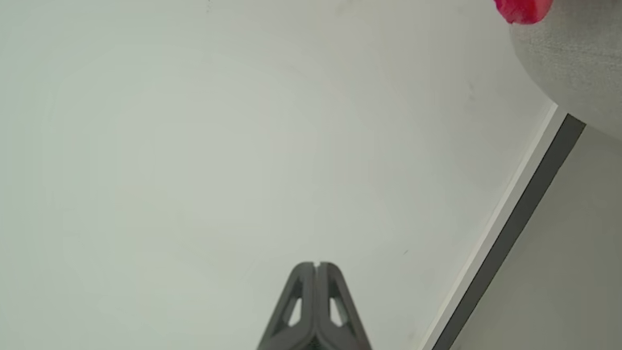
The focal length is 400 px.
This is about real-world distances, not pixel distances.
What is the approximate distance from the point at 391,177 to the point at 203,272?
379 millimetres

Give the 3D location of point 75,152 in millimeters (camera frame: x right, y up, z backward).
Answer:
(-359, 34, -624)

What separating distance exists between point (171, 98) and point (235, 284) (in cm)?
34.0

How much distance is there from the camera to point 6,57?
57.1 cm

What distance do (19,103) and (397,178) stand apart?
575mm

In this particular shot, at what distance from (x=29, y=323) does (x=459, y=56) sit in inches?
35.18

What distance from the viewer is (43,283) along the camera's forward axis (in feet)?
2.298

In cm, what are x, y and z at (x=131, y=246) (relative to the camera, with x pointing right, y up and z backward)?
(-31.3, -12.4, -68.7)

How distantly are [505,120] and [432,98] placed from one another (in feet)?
0.424

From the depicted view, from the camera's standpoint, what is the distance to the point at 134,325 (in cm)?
74.8

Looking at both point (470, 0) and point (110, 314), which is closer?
point (470, 0)

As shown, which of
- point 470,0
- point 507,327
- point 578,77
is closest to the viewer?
point 578,77

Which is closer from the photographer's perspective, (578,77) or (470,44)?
(578,77)

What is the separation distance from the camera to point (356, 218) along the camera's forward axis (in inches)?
27.33

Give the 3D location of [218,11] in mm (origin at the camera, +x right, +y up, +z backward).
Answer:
(-122, 212, -572)

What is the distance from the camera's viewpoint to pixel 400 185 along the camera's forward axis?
67.5cm

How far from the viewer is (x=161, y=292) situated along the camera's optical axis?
2.382ft

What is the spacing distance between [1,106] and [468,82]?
26.85 inches

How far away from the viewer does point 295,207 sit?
679 millimetres

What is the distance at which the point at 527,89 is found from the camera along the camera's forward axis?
63.0cm

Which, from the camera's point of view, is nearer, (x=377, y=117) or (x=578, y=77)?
(x=578, y=77)

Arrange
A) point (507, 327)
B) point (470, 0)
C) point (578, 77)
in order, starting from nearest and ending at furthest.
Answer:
1. point (578, 77)
2. point (470, 0)
3. point (507, 327)

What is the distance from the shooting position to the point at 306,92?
0.615m
